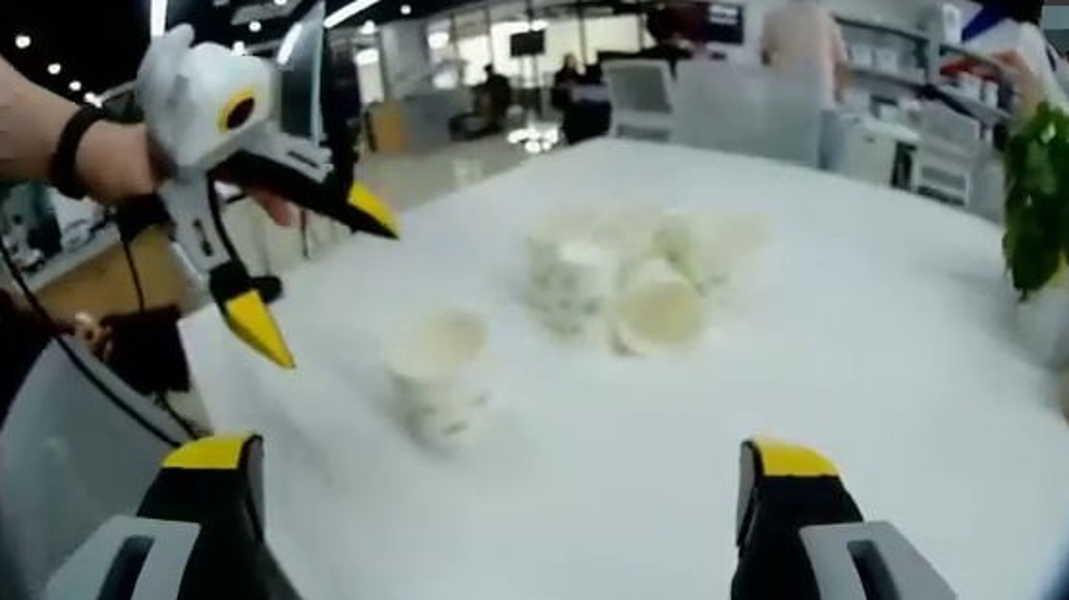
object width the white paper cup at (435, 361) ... 5.8 cm
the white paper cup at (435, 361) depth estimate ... 24.0 cm
